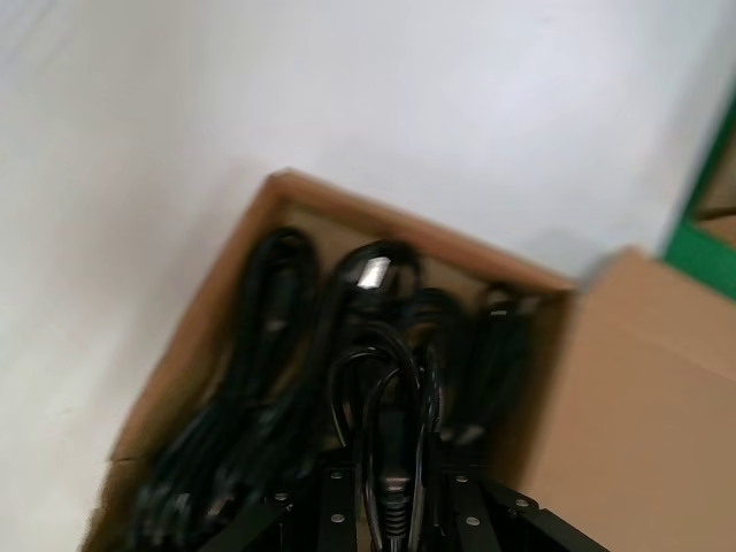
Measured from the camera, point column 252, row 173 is 30.9 centimetres away.
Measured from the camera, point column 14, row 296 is 29.0 centimetres away.
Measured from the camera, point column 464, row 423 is 25.1 centimetres away.
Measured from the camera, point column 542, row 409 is 23.4 centimetres away.
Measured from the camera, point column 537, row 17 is 33.3 centimetres away.
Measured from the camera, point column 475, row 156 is 31.4 centimetres away.
